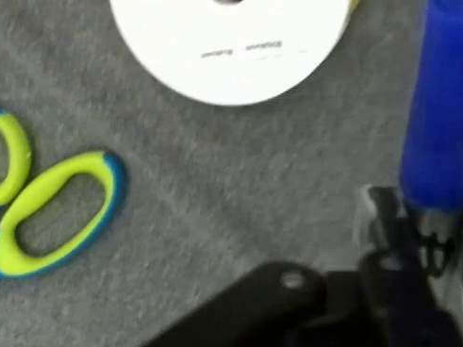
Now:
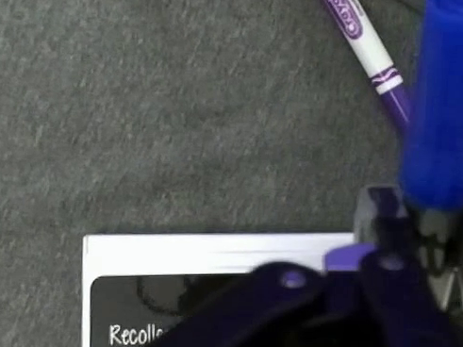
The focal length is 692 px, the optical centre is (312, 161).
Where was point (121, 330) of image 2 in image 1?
out of view
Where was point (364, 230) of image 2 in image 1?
on the gripper
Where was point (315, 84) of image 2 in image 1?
out of view
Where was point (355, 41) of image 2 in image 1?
out of view
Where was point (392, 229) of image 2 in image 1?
on the gripper
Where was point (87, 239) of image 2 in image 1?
out of view
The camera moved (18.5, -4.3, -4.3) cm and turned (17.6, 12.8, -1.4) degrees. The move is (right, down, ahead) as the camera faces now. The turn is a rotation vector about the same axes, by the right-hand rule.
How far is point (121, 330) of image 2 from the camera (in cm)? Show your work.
Match in image 1: out of view, so can't triangulate
Estimated depth: about 33.3 cm
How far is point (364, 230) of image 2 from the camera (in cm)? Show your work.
Match in image 1: it moves with the camera, so can't triangulate
Estimated depth: about 15.8 cm
